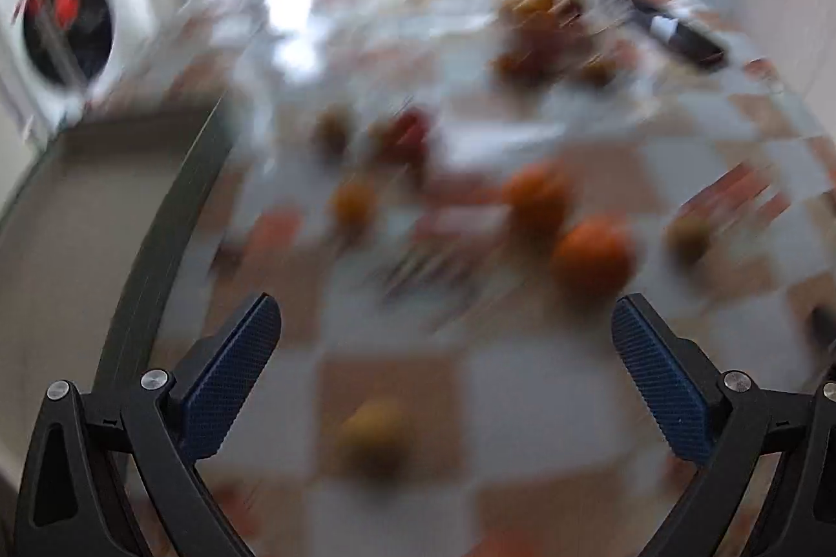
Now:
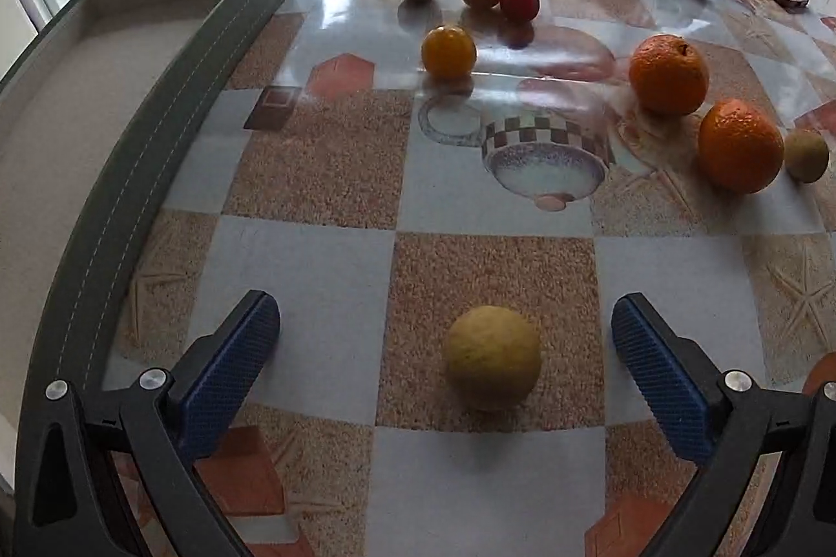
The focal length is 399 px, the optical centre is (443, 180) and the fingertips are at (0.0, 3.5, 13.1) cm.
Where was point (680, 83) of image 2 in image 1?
[539, 213]
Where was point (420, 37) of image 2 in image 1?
[334, 190]
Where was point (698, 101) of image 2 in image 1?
[560, 221]
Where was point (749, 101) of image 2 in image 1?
[624, 203]
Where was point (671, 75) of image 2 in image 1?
[530, 209]
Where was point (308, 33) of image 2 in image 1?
[248, 189]
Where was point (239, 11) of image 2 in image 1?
[194, 172]
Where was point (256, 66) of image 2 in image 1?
[212, 220]
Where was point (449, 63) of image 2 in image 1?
[354, 213]
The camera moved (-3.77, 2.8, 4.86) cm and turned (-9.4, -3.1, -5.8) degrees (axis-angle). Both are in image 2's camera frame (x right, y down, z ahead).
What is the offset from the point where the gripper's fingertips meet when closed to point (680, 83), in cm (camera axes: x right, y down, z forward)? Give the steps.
In image 1: (539, 213)
Lens distortion: too large to triangulate
Depth by eye ≈ 13.9 cm
Right of the camera ≈ 9.7 cm
Down from the camera ≈ -4.0 cm
Offset = (right, down, depth) − fingertips = (9.7, -4.0, 13.9) − (0.0, 3.5, 13.1) = (9.7, -7.5, 0.8) cm
Is that point where the fingertips would close? no
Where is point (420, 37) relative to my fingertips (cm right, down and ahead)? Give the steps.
In image 1: (334, 190)
Lens distortion: too large to triangulate
Depth by eye ≈ 18.2 cm
Right of the camera ≈ -1.1 cm
Down from the camera ≈ -6.8 cm
Offset = (right, down, depth) − fingertips = (-1.1, -6.8, 18.2) − (0.0, 3.5, 13.1) = (-1.1, -10.3, 5.1) cm
Is that point where the fingertips would close? no
